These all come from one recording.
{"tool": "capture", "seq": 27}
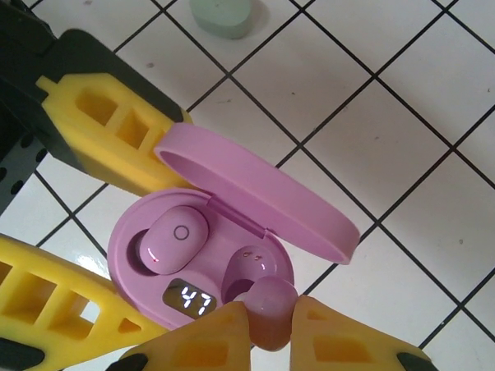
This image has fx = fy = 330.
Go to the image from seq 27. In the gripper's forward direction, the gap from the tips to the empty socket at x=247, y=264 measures 16 mm.
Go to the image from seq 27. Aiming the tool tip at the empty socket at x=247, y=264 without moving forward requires 7 mm to the left and 7 mm up.
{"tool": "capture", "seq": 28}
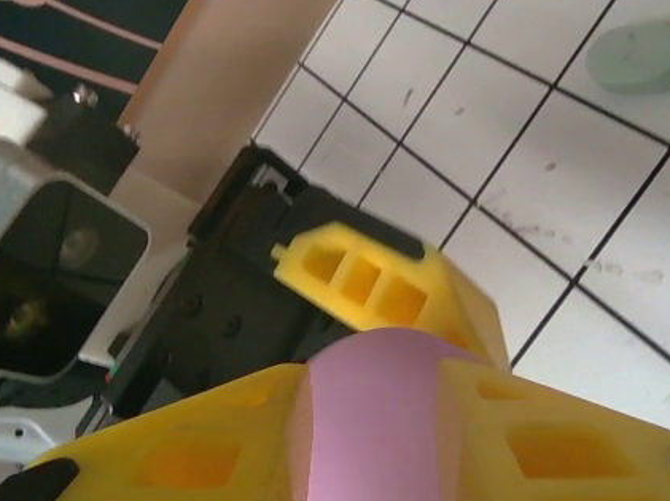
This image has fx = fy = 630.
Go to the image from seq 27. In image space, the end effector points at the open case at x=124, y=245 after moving up.
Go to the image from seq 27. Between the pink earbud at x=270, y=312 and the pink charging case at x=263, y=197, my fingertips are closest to the pink earbud.
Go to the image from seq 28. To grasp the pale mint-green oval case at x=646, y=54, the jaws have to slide right.
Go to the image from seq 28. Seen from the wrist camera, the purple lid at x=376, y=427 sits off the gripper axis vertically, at 20 mm down.
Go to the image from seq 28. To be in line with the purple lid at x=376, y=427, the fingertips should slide 1 mm to the right.
